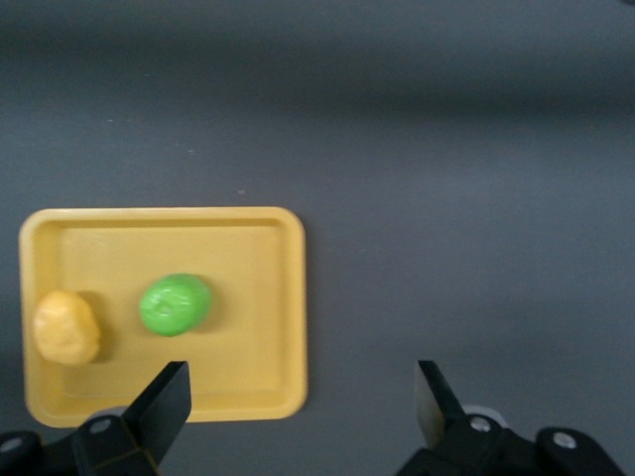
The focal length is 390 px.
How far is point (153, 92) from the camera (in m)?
0.474
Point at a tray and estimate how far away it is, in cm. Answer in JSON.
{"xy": [249, 259], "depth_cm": 49.1}
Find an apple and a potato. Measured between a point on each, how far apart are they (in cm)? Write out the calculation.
Apple: at (176, 304), depth ~ 43.1 cm
Potato: at (65, 326), depth ~ 42.9 cm
Offset in the image plane ~ 12.7 cm
Depth offset = 43.1 - 42.9 = 0.2 cm
Total distance = sqrt(offset in the image plane**2 + depth offset**2) = sqrt(12.7**2 + 0.2**2) = 12.7 cm
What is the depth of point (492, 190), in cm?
51.1
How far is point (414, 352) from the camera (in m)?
0.513
